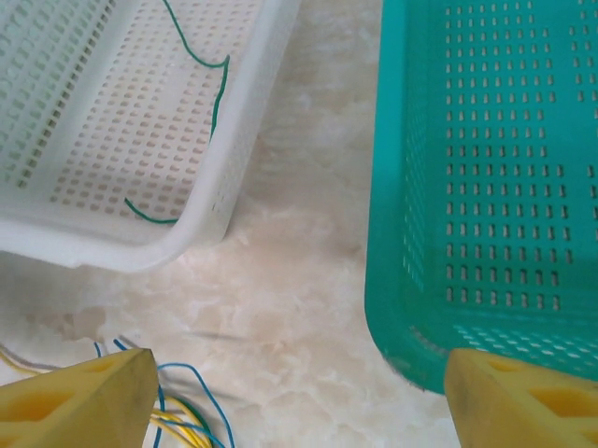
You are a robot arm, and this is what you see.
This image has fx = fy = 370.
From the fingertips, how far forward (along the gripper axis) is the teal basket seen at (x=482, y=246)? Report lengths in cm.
14.6 cm

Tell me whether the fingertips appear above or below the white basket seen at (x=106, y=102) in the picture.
below

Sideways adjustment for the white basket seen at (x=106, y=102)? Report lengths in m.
left: 0.185 m

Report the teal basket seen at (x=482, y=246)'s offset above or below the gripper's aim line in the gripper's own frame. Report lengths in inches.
down: 1.8 in

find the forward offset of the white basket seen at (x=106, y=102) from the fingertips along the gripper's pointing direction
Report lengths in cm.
30.1 cm

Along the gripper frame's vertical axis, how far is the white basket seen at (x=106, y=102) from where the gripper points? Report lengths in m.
up: 0.029 m

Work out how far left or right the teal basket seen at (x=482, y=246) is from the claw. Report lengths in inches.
right: 4.8 in

